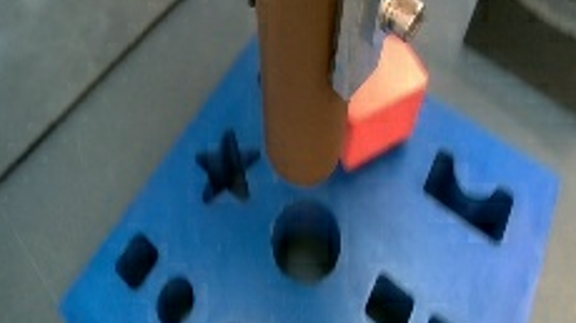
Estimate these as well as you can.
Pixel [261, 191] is 4.9 cm above the tabletop.
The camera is 28.3 cm above the tabletop.
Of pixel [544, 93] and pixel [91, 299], pixel [91, 299] is higher.
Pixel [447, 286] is 5.0 cm above the tabletop.
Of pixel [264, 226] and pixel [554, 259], pixel [554, 259] is lower.
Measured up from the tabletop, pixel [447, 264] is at 5.0 cm.
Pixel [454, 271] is 5.0 cm above the tabletop.
